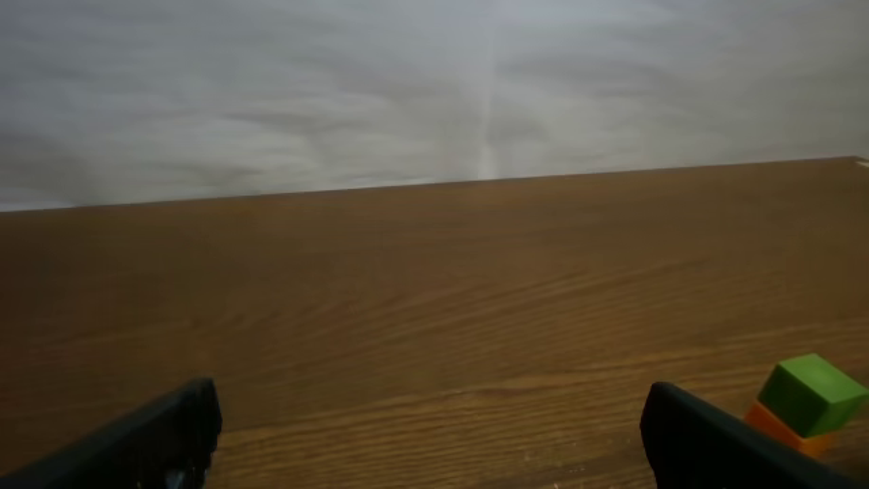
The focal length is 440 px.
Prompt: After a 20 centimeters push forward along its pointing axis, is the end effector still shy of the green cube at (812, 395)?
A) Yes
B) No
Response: B

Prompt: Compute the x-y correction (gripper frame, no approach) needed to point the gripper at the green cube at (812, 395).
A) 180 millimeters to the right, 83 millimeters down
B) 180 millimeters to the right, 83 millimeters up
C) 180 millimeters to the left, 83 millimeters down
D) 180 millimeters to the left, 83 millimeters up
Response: A

